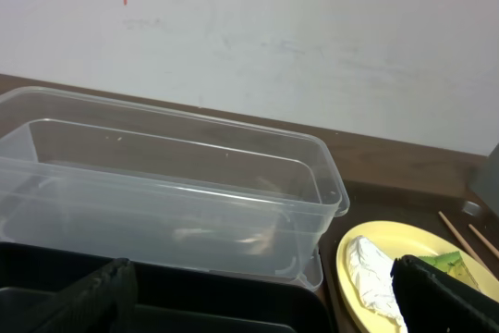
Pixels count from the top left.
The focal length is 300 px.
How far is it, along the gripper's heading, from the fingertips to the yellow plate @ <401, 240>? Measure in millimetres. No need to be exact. Around 220 mm to go.
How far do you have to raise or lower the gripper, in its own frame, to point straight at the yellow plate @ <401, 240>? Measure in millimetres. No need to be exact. You'd move 170 mm down.
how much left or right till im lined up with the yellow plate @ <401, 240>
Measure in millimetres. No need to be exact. 170 mm to the right, roughly.
